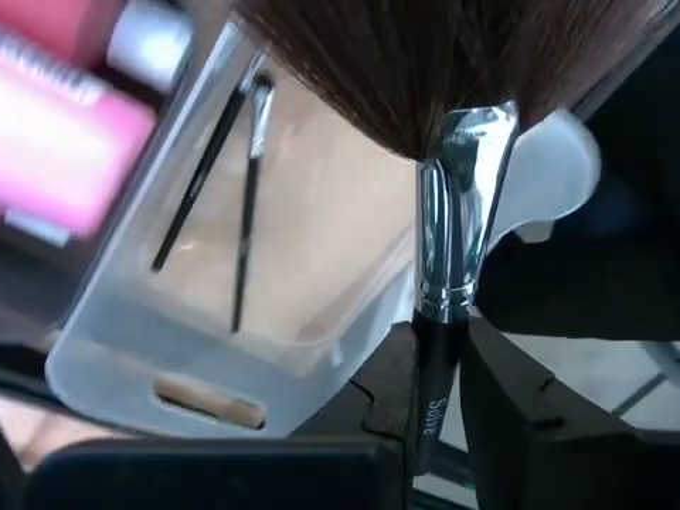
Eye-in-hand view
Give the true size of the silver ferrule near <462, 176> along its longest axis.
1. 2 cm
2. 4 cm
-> 2. 4 cm
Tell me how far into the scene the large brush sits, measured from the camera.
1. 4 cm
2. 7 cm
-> 2. 7 cm
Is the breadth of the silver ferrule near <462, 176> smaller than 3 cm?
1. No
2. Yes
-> 2. Yes
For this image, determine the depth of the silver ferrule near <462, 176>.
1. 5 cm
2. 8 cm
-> 2. 8 cm
